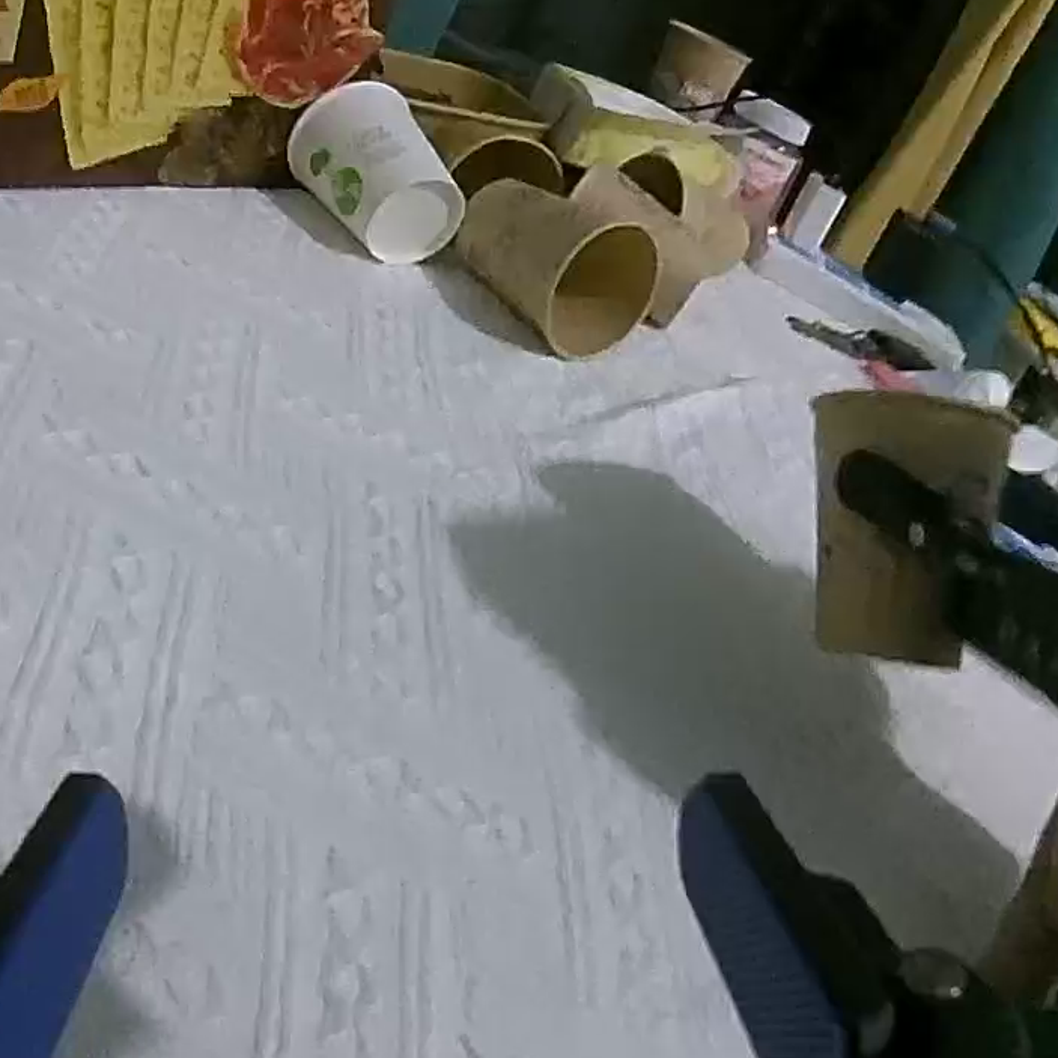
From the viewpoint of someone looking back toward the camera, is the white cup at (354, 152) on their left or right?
right
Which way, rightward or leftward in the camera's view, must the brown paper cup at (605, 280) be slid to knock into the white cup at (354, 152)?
leftward
